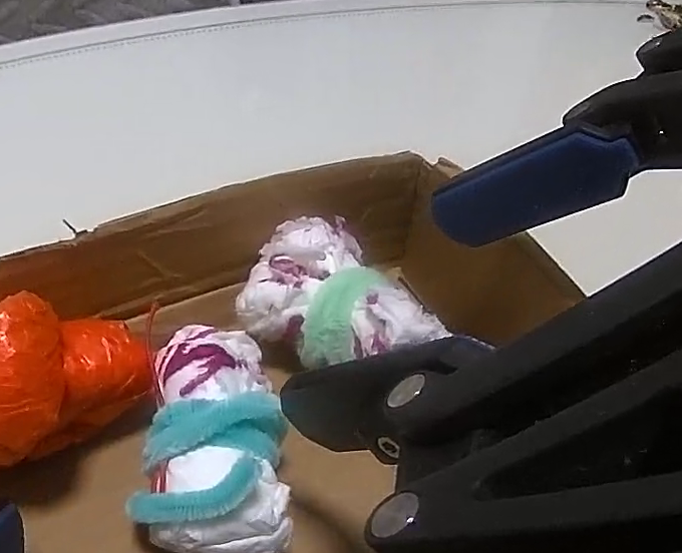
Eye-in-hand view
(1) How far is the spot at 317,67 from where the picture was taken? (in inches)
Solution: about 12.7 inches
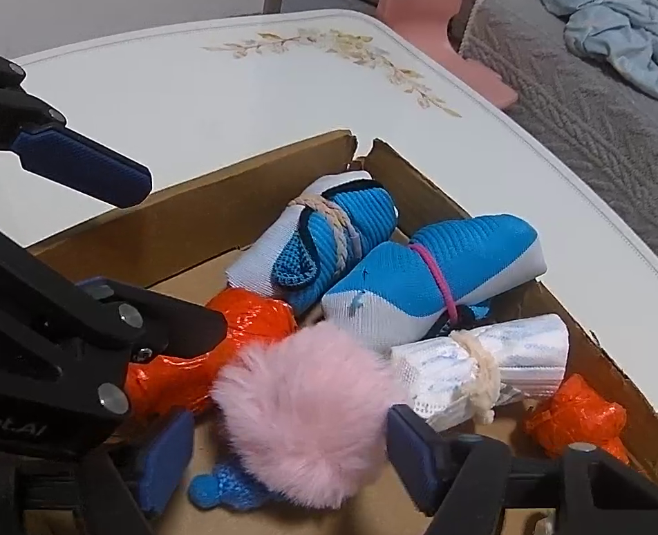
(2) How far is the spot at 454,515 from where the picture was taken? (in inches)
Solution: about 2.7 inches
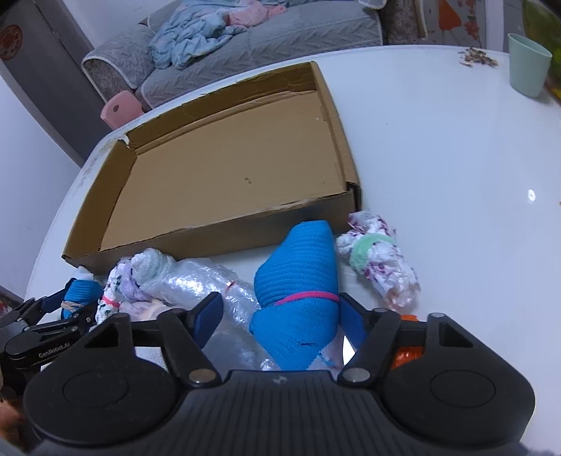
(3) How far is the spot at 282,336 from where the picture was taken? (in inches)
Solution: about 5.0 inches
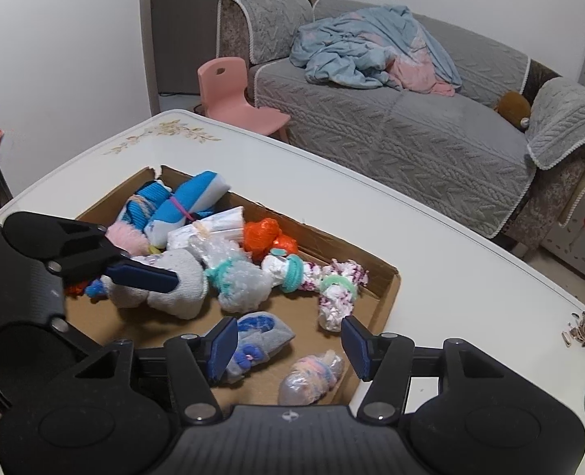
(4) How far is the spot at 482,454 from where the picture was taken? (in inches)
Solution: about 1.5 inches
